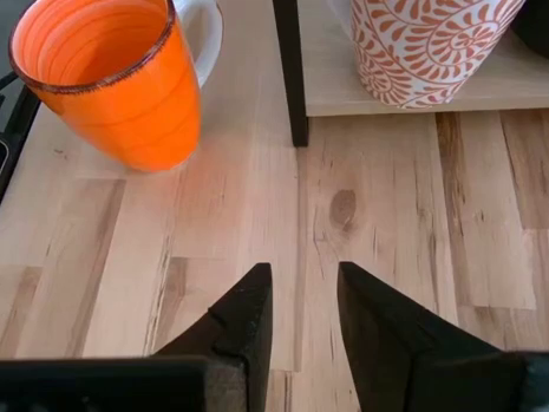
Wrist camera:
Is the pointing axis of your fingers within 30 mm of the black frame leg seen at (294, 98)? Answer yes or no. no
Estimate how far the patterned orange-and-white mug seen at (425, 40) sits to the left or right of the gripper tips. Tell me briefly. Probably 59 mm right.
What's the camera's distance to the patterned orange-and-white mug seen at (425, 40)? Tell me briefly. 173 mm or so.
Would a 70 mm advance of the TCP along its approach vector fall short of the black frame leg seen at (294, 98)? Answer yes or no. yes
